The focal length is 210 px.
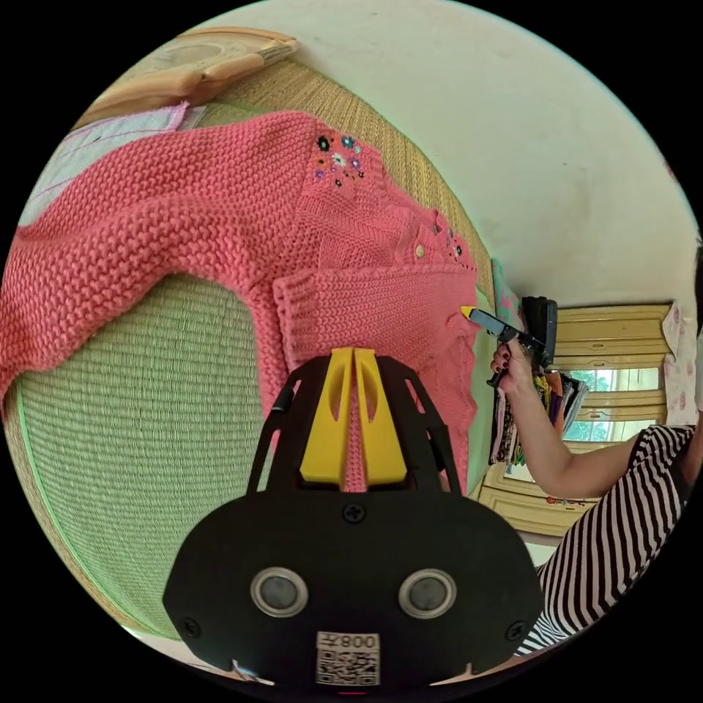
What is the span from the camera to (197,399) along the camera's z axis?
104 mm

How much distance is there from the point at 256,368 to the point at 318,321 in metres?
0.055

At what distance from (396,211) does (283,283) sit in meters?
0.196

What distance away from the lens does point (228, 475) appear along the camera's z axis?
0.114 metres

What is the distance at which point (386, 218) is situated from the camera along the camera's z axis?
0.676ft

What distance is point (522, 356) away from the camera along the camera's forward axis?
28.4 centimetres

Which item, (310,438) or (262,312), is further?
(262,312)

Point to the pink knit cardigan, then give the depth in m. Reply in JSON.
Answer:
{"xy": [351, 242], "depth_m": 0.174}

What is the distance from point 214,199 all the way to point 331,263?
106 mm

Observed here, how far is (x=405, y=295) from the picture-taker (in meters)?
0.217

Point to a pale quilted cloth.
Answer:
[124,128]

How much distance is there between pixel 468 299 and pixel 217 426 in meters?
0.427

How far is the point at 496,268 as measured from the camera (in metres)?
0.681

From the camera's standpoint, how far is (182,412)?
0.098 metres

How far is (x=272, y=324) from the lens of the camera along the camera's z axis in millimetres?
122

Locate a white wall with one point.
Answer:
(549, 146)

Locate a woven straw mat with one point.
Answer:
[146, 410]

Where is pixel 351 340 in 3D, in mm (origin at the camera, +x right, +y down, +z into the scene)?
(-3, -14, 165)

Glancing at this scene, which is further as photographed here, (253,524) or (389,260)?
(389,260)

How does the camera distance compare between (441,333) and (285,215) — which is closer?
(285,215)

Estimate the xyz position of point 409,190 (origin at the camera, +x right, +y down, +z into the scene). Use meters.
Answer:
(0.092, -0.285, 0.273)
